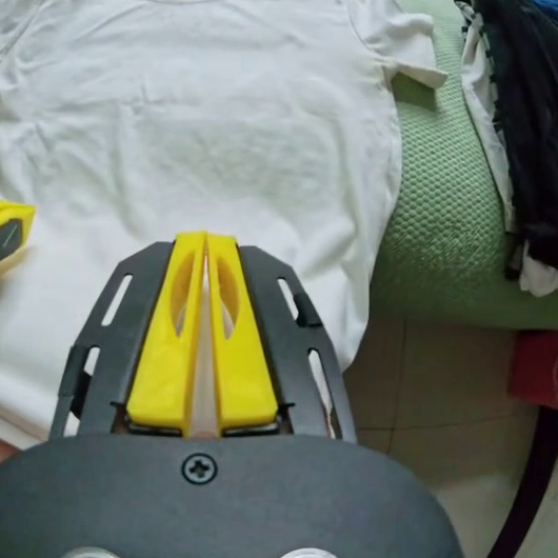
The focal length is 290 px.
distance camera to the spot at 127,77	0.229 meters
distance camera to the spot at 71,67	0.220 meters
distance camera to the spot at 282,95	0.243 meters
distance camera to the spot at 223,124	0.231 meters
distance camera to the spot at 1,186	0.204 meters
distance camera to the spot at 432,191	0.246 meters
